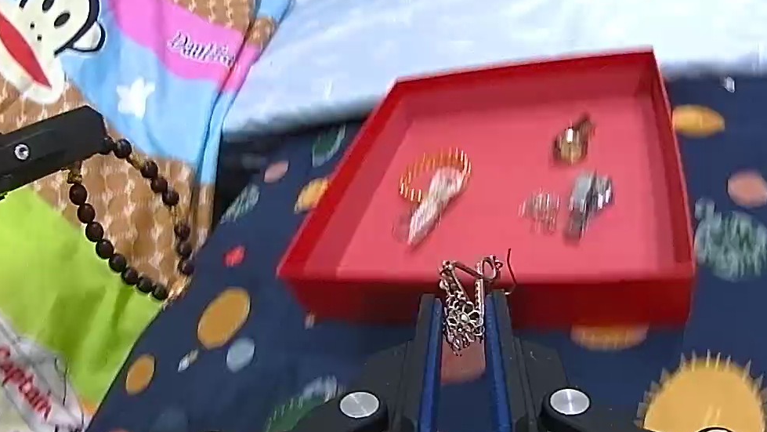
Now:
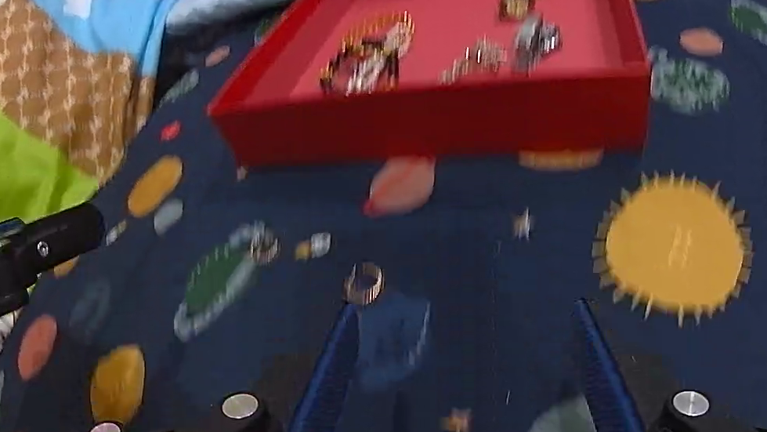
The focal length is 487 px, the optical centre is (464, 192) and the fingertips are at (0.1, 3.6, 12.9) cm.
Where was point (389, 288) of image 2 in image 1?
out of view
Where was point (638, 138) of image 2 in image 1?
[682, 316]
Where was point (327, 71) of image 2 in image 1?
[387, 217]
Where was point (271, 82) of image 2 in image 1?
[333, 232]
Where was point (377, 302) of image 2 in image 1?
out of view
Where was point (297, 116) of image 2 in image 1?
[361, 287]
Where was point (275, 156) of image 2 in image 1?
[341, 310]
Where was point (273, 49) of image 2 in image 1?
[334, 197]
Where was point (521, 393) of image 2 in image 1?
out of view
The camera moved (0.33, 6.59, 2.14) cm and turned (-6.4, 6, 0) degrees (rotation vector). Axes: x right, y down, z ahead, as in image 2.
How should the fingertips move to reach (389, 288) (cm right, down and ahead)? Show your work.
Same point in image 1: out of view, so can't triangulate
Depth by eye ≈ 21.1 cm
Right of the camera = (x - centre x) * depth / focal length = (389 - 464) * 21.1 / 487 = -3.2 cm
Down from the camera = (y - centre y) * depth / focal length = (288 - 192) * 21.1 / 487 = 4.2 cm
Offset = (right, down, depth) - fingertips = (-3.2, 4.2, 21.1) - (0.1, 3.6, 12.9) = (-3.3, 0.6, 8.2) cm
Between the fingers? no
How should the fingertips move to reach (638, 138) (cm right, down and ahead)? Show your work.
Same point in image 1: (682, 316)
Lens distortion: too large to triangulate
Depth by eye ≈ 22.6 cm
Right of the camera ≈ 8.5 cm
Down from the camera ≈ -2.6 cm
Offset = (right, down, depth) - fingertips = (8.5, -2.6, 22.6) - (0.1, 3.6, 12.9) = (8.4, -6.2, 9.7) cm
Between the fingers? no
